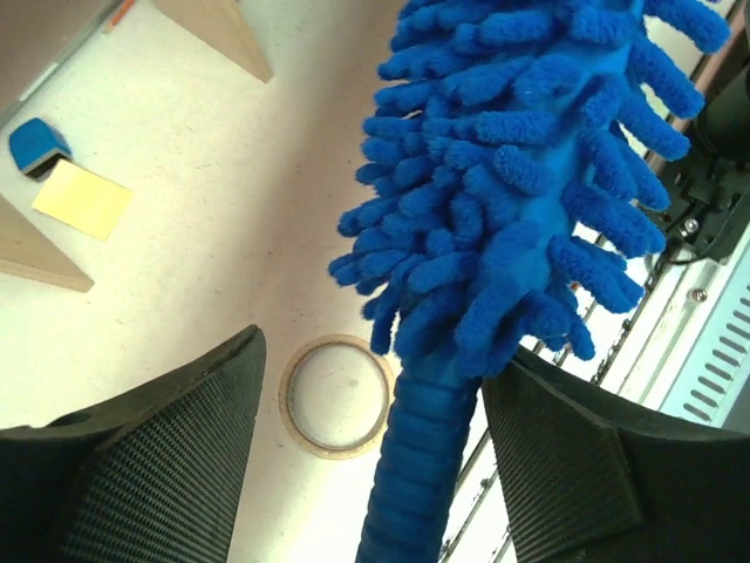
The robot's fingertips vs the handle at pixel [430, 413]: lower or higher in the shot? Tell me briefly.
The robot's fingertips are higher in the shot.
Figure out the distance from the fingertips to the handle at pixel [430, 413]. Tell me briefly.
0.040 m, roughly.
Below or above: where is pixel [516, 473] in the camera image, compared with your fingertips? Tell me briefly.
Pixel [516, 473] appears below the fingertips in the camera image.
